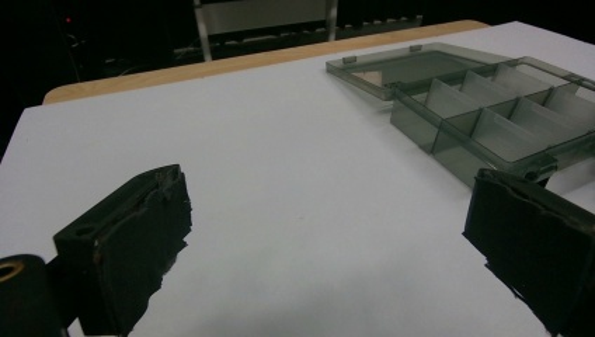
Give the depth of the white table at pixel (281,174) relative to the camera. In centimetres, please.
About 26.5 cm.

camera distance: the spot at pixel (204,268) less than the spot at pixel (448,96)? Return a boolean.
true

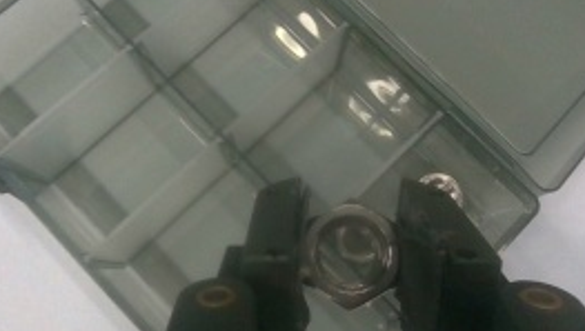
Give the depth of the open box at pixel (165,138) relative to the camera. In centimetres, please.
About 21.3 cm.

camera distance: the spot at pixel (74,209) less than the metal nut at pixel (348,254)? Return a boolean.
false

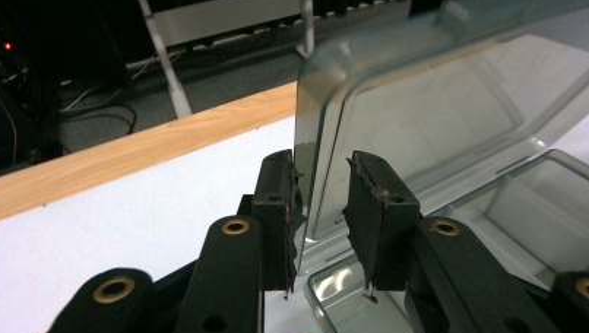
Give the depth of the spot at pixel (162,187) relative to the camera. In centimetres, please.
About 27.3 cm.

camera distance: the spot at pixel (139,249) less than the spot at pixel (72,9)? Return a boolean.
true

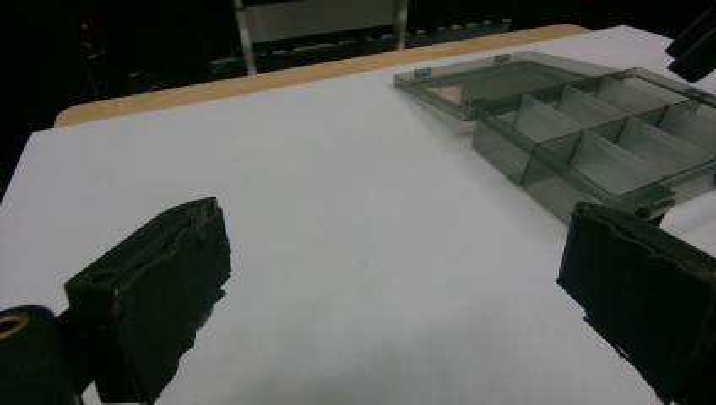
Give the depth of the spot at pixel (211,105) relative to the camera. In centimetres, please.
About 38.5 cm.

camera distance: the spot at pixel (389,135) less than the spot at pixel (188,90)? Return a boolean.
true

